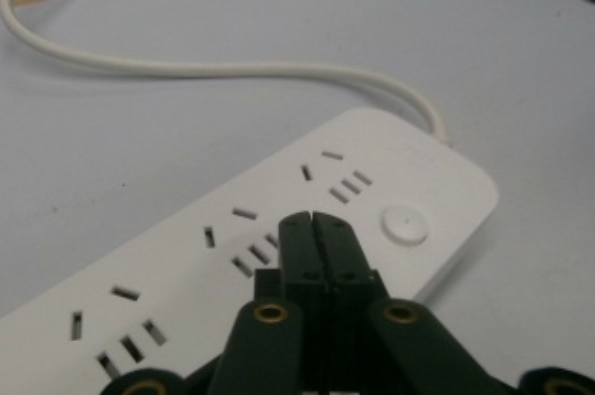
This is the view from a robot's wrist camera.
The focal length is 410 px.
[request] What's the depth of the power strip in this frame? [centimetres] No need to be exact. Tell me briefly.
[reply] The power strip sits about 10 cm away.
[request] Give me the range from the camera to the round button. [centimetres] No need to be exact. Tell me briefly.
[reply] Roughly 13 cm from the viewpoint.
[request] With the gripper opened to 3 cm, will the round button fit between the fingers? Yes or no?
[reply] yes
